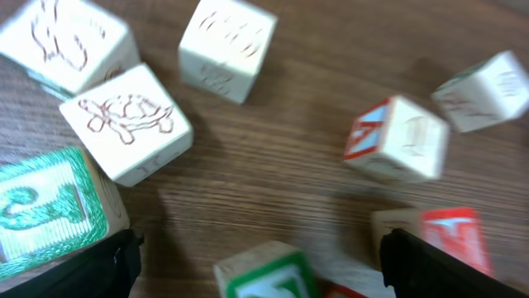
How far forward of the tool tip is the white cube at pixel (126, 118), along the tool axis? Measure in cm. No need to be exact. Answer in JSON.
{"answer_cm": 1}
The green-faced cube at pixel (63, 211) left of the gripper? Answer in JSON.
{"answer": true}
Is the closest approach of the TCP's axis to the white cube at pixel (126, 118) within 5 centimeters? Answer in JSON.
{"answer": false}
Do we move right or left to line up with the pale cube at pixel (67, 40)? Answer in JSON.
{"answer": "left"}
